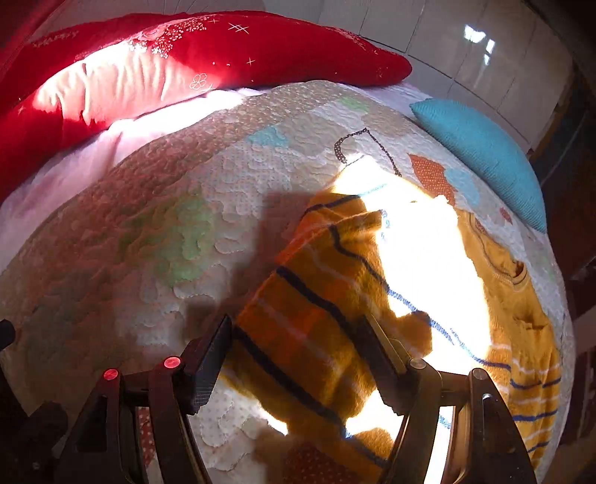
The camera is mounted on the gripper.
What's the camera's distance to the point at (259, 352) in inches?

4.1 inches

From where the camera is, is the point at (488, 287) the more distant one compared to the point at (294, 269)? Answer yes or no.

Yes

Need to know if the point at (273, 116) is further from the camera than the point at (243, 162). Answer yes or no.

Yes

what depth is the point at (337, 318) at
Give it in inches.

4.4 inches

